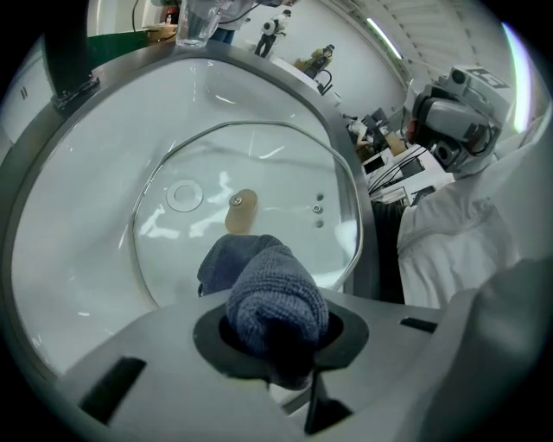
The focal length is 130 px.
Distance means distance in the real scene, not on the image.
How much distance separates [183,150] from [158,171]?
0.055 meters

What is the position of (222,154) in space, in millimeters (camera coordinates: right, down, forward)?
(-98, -121, 216)

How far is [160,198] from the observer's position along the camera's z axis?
15.5 centimetres

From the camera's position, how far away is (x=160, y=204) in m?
0.155

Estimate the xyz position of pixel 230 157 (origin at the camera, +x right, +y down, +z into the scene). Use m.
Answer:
(-0.084, -0.116, 0.221)

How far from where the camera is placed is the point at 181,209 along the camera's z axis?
6.84 inches

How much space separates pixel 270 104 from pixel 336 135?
0.504 feet

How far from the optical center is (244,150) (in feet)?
0.748

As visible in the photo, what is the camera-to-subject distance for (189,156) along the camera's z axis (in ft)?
0.610

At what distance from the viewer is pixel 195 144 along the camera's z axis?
19.0cm

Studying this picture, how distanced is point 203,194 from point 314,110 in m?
0.272

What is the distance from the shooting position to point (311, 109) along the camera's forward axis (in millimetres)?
218

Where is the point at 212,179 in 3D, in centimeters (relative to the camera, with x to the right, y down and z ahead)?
(-10.6, -6.9, 20.5)

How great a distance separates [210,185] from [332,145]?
231 millimetres

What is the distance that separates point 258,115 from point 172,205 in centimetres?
23.8

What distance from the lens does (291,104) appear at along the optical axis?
0.704ft

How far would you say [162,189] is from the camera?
0.518 ft
